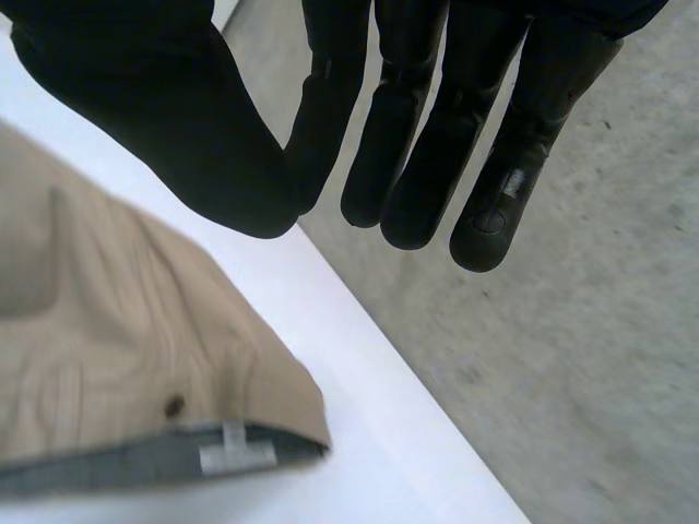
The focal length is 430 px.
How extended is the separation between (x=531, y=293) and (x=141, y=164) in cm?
56.5

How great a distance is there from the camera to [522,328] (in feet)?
1.94

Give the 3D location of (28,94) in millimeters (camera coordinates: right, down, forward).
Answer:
(-399, -207, 537)

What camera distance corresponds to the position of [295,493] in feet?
1.31

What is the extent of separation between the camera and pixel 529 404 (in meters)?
0.59

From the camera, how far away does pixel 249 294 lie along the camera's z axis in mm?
553

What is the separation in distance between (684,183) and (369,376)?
448mm

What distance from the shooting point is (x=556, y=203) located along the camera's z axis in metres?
0.56

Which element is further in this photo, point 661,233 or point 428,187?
point 661,233

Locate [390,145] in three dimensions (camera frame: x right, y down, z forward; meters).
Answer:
(0.015, -0.038, 0.144)

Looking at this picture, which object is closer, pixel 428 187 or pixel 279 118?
pixel 428 187

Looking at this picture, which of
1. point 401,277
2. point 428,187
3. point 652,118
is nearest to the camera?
point 428,187

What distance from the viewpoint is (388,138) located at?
144 millimetres

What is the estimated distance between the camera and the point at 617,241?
0.53m

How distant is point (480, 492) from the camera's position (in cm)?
57.6

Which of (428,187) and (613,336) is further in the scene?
(613,336)

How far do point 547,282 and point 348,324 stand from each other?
0.937 feet

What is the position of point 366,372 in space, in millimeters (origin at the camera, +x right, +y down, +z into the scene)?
(29, 160, 601)

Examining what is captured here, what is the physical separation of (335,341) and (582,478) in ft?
1.23

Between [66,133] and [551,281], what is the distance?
649 millimetres

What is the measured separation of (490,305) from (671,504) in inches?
12.27

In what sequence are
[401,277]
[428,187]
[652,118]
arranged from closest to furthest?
[428,187]
[652,118]
[401,277]

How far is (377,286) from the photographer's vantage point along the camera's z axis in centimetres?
70.7
